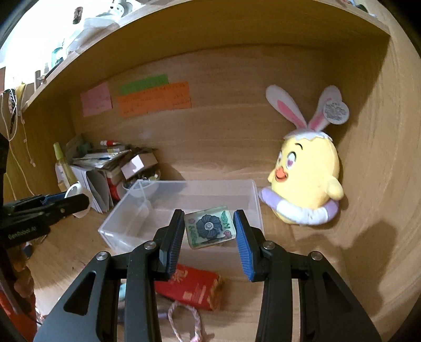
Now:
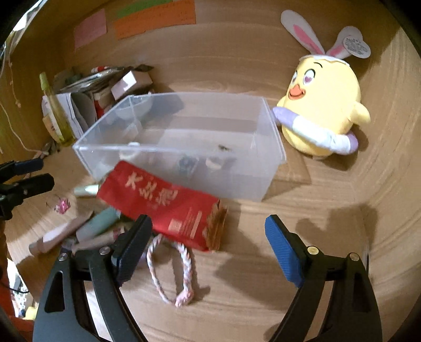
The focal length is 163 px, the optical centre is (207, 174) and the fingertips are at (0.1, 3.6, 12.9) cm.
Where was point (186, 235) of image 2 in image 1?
[195, 301]
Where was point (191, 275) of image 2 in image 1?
[200, 327]
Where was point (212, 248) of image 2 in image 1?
[214, 308]
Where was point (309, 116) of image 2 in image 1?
[290, 198]
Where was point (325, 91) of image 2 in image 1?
[304, 173]
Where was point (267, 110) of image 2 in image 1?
[255, 196]
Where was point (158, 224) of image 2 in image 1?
[175, 294]
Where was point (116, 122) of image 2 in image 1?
[129, 200]
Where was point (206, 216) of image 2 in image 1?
[209, 288]
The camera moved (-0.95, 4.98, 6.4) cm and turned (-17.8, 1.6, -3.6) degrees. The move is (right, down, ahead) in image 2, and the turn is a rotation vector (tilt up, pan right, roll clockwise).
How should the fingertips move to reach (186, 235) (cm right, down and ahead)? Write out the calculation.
Match in image 1: (195, 301)
Lens distortion: too large to triangulate
Depth by eye ≈ 13.7 cm
Right of the camera ≈ -1.9 cm
Down from the camera ≈ 5.4 cm
Offset = (right, down, depth) − fingertips = (-1.9, 5.4, 13.7) − (0.1, 3.6, 12.9) = (-2.0, 1.8, 0.8) cm
Is that point where the fingertips would close? no
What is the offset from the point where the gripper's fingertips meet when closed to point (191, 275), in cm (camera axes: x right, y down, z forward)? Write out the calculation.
Match in image 1: (200, 327)
Lens distortion: too large to triangulate
Depth by eye ≈ 13.5 cm
Right of the camera ≈ -1.6 cm
Down from the camera ≈ 9.8 cm
Offset = (right, down, depth) − fingertips = (-1.6, 9.8, 13.5) − (0.1, 3.6, 12.9) = (-1.7, 6.2, 0.6) cm
Is that point where the fingertips would close? no
